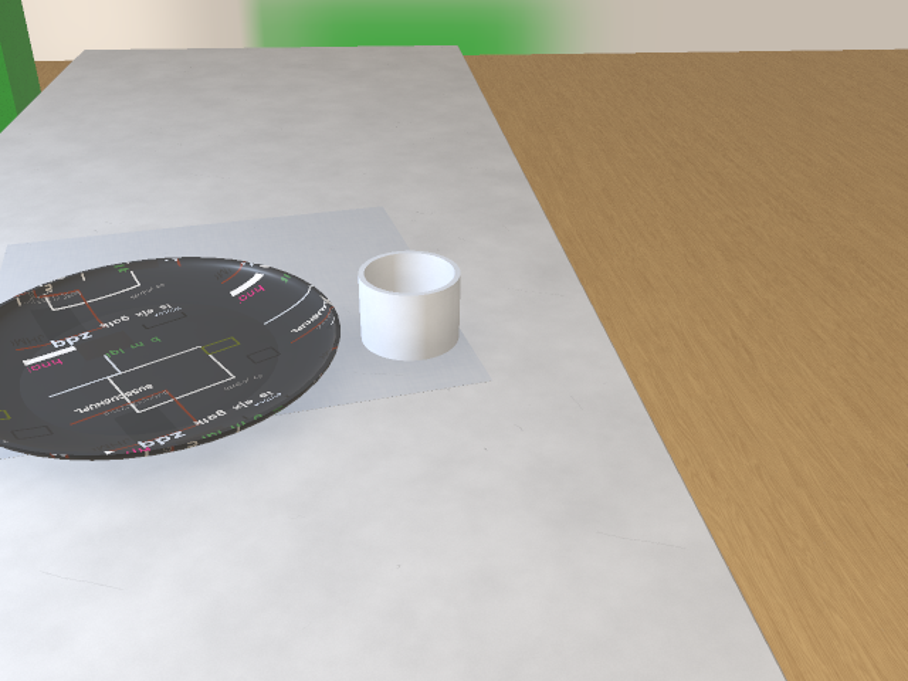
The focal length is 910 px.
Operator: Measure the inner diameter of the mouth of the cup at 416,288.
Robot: 0.067 metres
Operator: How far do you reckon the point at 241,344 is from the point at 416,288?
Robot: 0.140 metres
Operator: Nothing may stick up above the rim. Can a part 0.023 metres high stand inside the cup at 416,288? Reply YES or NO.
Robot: YES
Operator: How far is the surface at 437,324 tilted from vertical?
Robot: 0 degrees
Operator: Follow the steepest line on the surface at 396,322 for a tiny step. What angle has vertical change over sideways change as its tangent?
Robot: 90 degrees
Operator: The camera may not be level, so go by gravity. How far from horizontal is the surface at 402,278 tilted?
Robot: 90 degrees
